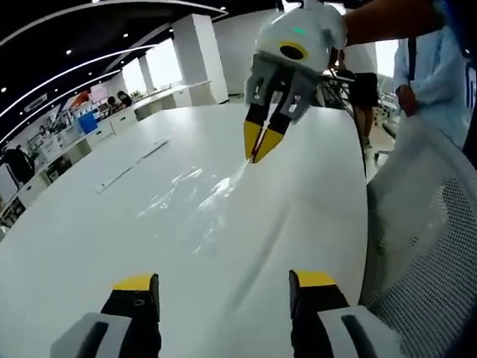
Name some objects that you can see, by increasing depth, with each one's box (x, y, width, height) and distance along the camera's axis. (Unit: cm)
1. blue box: [79, 112, 18, 22]; 179.3 cm
2. white cabinet: [86, 121, 28, 29]; 193.8 cm
3. white cabinet: [110, 109, 27, 25]; 219.7 cm
4. white cabinet: [173, 88, 19, 20]; 304.8 cm

